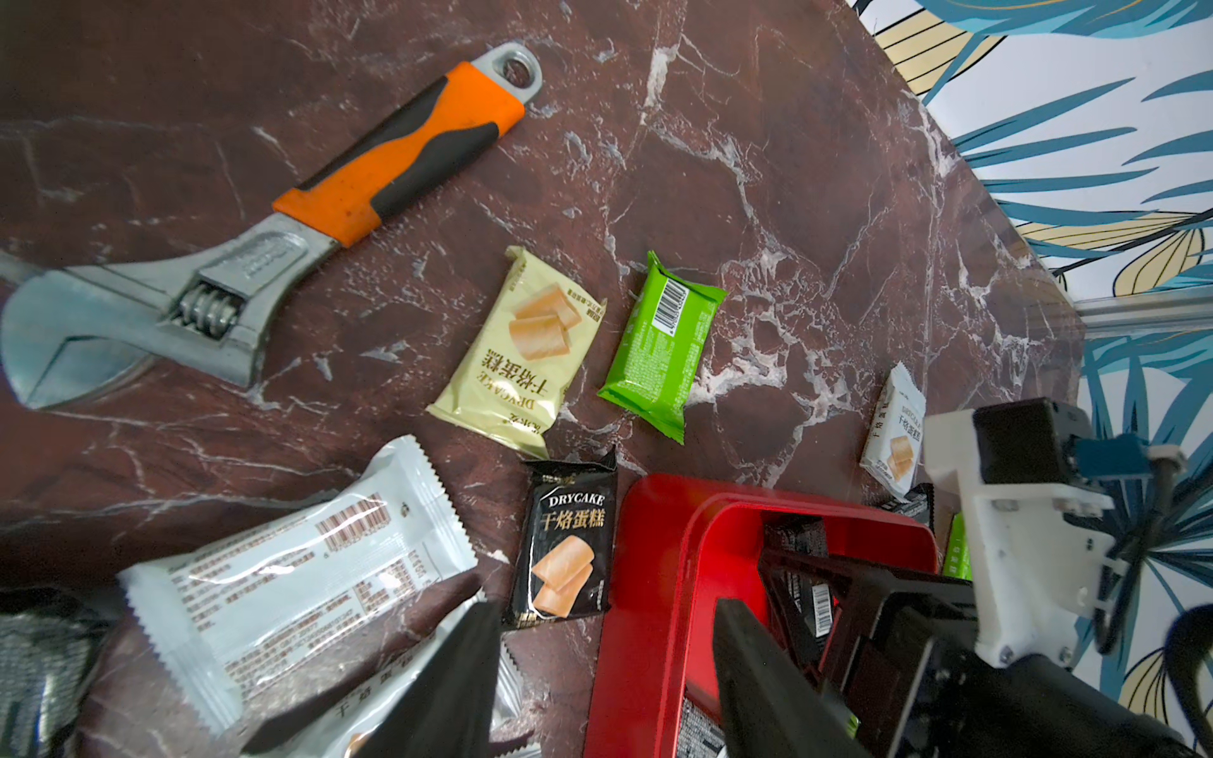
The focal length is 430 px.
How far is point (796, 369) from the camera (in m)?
0.28
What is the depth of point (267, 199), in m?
0.15
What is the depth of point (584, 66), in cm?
21.2
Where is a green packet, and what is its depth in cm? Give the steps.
Position in the image: (651, 377)
Edge pixels: (641, 417), (689, 282)
Apparent span = √((689 − 641)² + (417 − 282)²) = 143 px
Real span ≈ 7.0 cm
Depth = focal length × real span / apparent span = 430 × 7.0 / 143 = 21.0 cm
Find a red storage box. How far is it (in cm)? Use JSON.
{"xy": [688, 543], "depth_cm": 17.1}
